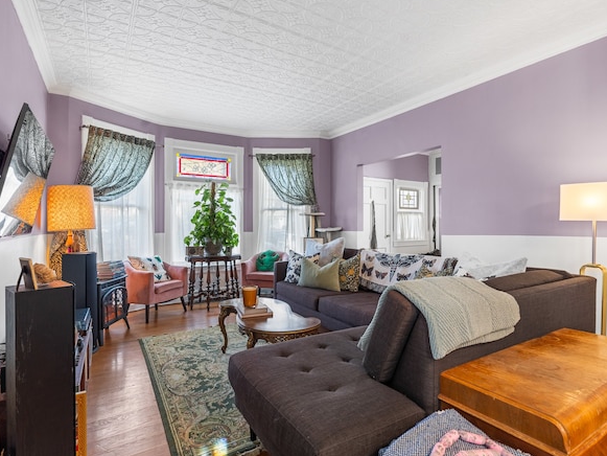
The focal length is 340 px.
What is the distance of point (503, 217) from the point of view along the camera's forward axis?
3.40m

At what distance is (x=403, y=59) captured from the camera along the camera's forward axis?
3.29 metres

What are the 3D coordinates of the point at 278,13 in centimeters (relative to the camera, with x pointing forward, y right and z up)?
(257, -19, 163)

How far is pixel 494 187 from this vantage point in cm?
347

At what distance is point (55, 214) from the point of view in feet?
10.3

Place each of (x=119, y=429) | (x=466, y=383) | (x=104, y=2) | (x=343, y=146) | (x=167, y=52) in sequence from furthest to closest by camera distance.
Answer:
(x=343, y=146)
(x=167, y=52)
(x=104, y=2)
(x=119, y=429)
(x=466, y=383)

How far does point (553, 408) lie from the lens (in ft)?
3.40

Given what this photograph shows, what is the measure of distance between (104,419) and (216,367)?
870 mm

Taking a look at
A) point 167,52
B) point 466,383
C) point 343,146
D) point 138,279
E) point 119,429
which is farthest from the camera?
point 343,146

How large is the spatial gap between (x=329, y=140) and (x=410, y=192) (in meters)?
2.02

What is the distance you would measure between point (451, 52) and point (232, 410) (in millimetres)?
3522

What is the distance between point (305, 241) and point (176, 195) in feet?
7.19

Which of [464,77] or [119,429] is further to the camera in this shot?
[464,77]

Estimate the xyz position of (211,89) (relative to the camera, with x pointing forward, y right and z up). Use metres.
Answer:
(4.05, -1.09, 1.65)

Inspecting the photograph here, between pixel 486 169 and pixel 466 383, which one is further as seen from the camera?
pixel 486 169

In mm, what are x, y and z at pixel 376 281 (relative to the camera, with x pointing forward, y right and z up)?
(3684, 805, -589)

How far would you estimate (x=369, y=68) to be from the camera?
351 centimetres

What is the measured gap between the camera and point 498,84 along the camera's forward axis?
341 cm

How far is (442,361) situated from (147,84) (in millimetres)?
4108

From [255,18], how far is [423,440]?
289cm

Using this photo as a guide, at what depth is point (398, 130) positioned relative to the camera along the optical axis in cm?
464

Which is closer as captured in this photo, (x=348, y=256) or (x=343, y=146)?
(x=348, y=256)

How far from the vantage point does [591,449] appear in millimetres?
1065
